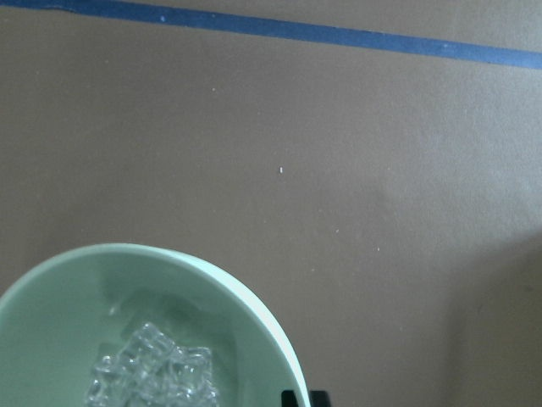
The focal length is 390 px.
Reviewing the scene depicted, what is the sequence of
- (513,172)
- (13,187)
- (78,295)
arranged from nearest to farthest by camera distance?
(78,295) < (13,187) < (513,172)

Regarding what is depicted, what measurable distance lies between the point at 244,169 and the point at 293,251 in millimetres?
53

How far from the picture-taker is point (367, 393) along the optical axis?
0.218 meters

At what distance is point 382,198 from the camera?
22.5 cm

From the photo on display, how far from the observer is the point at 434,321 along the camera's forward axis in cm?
22.4

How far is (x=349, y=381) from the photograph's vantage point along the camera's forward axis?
0.715 feet

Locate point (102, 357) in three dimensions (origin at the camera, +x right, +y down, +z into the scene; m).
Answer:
(-0.082, 0.075, 0.189)

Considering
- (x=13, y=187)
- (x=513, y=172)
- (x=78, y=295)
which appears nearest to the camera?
(x=78, y=295)

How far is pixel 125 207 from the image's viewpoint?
0.693 ft

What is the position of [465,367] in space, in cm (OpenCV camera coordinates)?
(11.1, 9.5, 22.5)

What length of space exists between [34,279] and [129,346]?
5.5cm

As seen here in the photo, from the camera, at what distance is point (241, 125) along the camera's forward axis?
0.718ft

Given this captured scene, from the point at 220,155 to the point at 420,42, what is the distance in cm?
13.6

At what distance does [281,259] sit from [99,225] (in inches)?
3.93

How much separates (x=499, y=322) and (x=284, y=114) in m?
0.174

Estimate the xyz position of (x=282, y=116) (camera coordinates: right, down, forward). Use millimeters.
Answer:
(6, -48, 221)

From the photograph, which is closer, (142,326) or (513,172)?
(142,326)

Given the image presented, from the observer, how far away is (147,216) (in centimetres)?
21.2

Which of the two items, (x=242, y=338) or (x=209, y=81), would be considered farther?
(x=209, y=81)

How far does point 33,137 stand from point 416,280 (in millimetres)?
225

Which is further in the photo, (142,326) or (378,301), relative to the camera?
(378,301)

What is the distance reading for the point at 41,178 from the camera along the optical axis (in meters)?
0.208

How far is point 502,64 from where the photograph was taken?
0.773 ft
